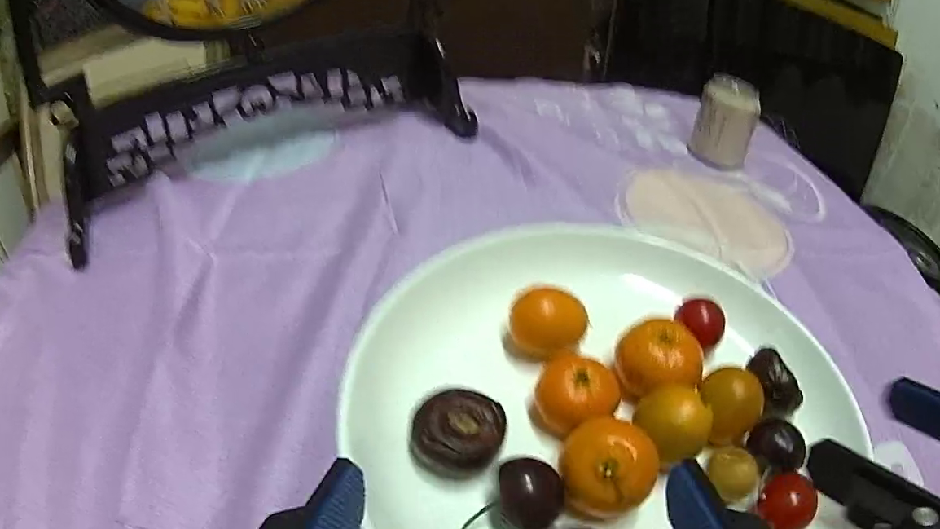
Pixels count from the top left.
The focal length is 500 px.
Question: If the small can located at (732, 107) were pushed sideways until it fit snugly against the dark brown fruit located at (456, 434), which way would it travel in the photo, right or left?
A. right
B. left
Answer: B

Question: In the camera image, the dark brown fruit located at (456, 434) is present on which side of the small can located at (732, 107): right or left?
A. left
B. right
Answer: A

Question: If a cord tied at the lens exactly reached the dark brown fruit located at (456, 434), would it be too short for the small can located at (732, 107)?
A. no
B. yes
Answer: B

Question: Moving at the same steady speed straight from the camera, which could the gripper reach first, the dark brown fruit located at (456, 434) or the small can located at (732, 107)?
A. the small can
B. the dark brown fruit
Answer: B

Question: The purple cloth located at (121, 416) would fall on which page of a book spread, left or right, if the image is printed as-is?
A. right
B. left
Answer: B

